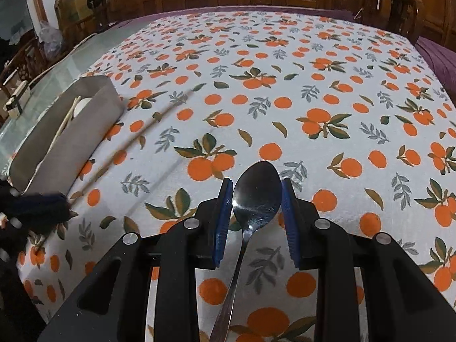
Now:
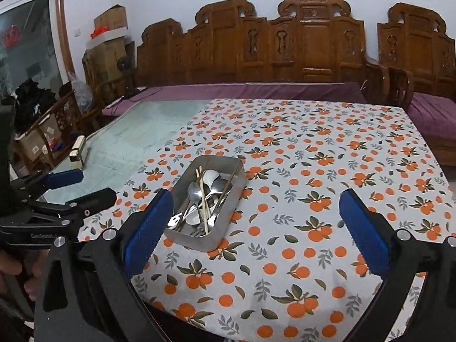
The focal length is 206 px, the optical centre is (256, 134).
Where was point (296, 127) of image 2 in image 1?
[236, 37]
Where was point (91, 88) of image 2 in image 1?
[61, 32]
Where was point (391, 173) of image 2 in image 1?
[384, 120]
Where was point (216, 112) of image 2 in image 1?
[152, 30]
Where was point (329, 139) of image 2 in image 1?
[280, 52]
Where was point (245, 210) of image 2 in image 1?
[99, 158]
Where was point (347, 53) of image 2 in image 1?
out of view
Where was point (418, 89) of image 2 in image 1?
[426, 34]
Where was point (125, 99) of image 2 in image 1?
[93, 36]
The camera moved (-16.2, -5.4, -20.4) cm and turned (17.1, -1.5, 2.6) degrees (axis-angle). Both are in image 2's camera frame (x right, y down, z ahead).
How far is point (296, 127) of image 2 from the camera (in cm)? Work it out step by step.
Same point in image 1: (236, 37)
Lens distortion: too large to triangulate
Depth ~ 63.7 cm
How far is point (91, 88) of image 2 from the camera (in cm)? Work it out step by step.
Same point in image 1: (61, 32)
Lens distortion: too large to triangulate
Depth ~ 149.0 cm
